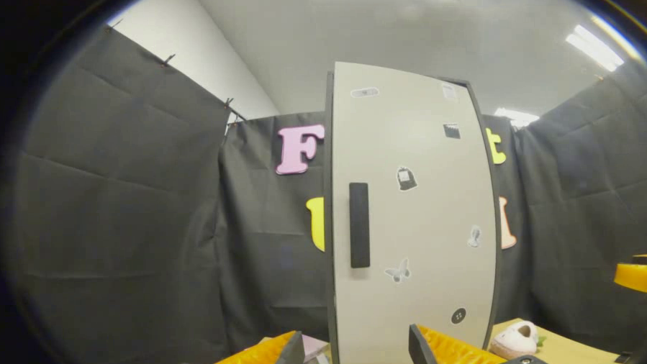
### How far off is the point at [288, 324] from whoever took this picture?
Approximately 90.7 cm

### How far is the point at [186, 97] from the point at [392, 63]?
Approximately 218.3 cm

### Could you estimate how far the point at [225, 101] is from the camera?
Approximately 150.1 cm

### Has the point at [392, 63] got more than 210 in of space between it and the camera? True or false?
False

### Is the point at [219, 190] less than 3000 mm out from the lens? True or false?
True

